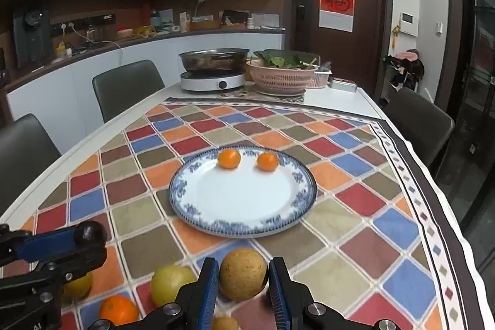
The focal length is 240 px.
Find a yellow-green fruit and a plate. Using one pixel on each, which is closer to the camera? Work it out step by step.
Yellow-green fruit: at (171, 282), depth ≈ 19.6 cm
Plate: at (294, 216), depth ≈ 29.2 cm
Compare the depths: 19.6 < 29.2
Closer: yellow-green fruit
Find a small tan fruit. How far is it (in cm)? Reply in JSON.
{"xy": [224, 328], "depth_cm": 18.1}
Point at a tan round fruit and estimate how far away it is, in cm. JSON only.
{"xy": [243, 274], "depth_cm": 11.3}
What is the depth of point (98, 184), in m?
0.375
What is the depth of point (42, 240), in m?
0.119
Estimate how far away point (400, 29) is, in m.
1.349
